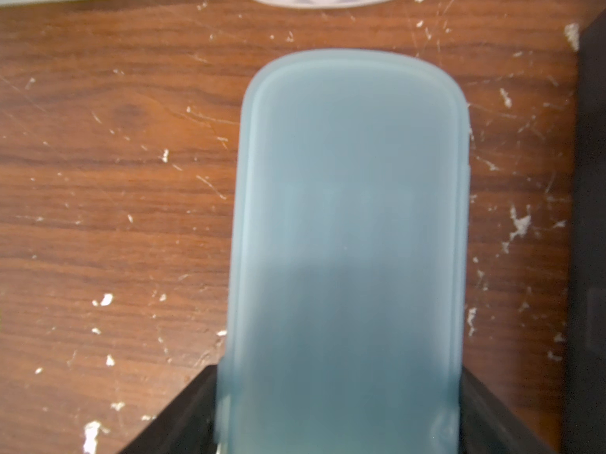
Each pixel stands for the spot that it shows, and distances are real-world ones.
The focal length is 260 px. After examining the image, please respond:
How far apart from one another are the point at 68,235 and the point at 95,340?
0.047 metres

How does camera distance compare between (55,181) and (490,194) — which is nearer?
(490,194)

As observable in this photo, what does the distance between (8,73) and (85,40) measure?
0.148 feet

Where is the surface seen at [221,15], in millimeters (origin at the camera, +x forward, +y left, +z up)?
(123, 37, 90)

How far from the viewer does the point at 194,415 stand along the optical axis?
8.0 cm

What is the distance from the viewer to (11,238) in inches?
5.38

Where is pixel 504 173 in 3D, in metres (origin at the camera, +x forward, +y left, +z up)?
(0.096, -0.077, 0.019)

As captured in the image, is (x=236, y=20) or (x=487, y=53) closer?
(x=487, y=53)

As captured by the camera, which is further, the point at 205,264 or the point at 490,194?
the point at 205,264

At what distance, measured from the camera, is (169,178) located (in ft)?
0.404

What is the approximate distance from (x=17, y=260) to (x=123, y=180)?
65 millimetres

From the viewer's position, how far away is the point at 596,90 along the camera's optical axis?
0.272 ft

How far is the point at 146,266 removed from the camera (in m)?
0.122

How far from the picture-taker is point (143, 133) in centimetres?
12.7

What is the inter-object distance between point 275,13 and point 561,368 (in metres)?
0.173

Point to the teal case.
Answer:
(344,237)

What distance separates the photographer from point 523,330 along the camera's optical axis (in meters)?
0.091

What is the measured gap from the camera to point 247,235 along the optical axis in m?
0.095
